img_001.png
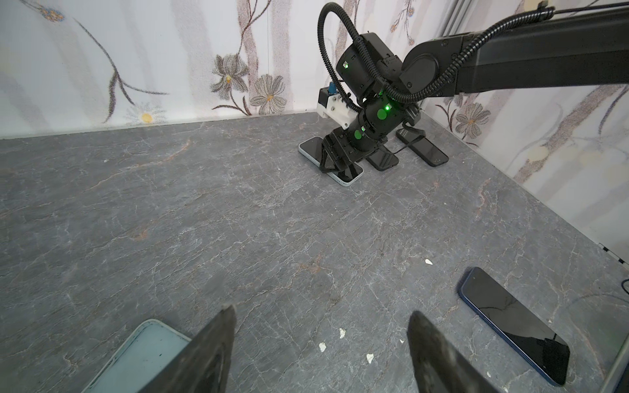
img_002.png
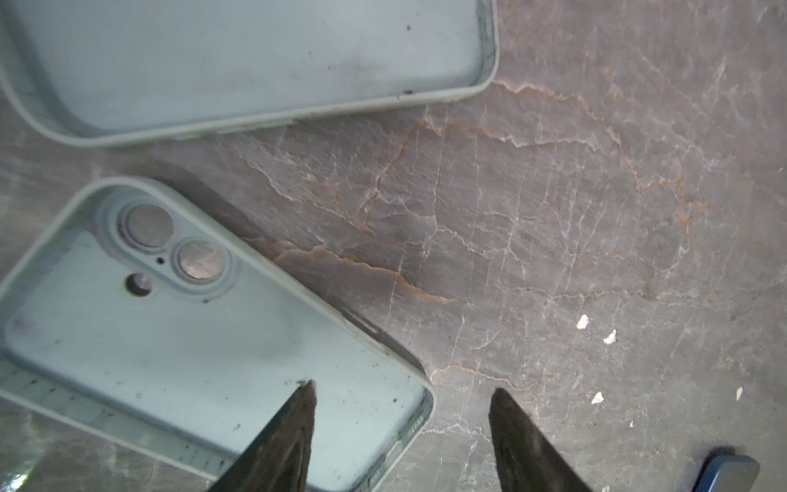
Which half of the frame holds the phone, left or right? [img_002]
left

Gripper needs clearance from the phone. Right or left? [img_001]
left

